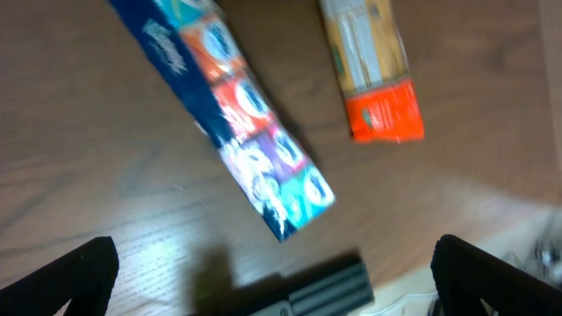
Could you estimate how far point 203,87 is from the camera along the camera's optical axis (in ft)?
0.778

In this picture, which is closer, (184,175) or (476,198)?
(184,175)

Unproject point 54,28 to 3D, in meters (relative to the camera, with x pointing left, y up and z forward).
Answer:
(0.207, 0.119, 0.261)

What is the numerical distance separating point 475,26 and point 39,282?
0.476 metres

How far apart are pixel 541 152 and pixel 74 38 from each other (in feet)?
2.000

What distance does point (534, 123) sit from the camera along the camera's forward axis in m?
0.408

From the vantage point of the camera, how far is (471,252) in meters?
0.077

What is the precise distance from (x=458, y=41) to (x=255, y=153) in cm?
30.9

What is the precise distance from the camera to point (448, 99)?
1.212 ft

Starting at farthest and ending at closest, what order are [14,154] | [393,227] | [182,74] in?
1. [393,227]
2. [14,154]
3. [182,74]

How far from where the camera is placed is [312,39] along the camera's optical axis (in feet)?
1.046

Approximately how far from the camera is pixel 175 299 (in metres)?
0.316

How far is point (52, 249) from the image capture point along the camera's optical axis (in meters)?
0.282

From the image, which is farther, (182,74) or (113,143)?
(113,143)

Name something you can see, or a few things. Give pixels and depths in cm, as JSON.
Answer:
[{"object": "black rail", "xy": [325, 285], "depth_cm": 34.1}, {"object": "long blue tissue pack", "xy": [233, 104], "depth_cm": 24.3}, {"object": "orange-ended packet", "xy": [370, 66], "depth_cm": 30.0}]

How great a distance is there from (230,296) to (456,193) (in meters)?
0.326

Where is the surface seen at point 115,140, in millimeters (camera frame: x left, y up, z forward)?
(163, 16, 284)

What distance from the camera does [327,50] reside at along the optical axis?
324mm
